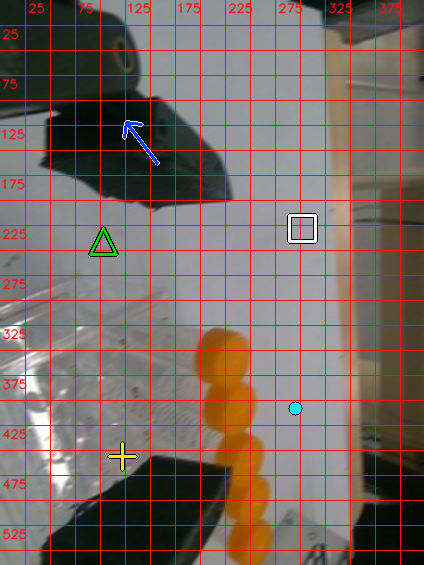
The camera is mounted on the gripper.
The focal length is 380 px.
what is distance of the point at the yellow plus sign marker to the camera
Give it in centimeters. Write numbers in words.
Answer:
Seventeen centimetres.
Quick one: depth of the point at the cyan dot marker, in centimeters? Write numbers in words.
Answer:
Forty-three centimetres.
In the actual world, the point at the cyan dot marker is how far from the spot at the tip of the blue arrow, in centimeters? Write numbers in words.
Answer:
Forty-two centimetres.
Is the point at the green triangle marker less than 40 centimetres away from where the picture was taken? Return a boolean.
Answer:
True
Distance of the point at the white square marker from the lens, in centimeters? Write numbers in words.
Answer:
Forty centimetres.
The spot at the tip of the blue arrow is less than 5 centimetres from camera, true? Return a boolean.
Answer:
False
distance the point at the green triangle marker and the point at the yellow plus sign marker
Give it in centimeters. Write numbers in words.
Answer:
Twelve centimetres.
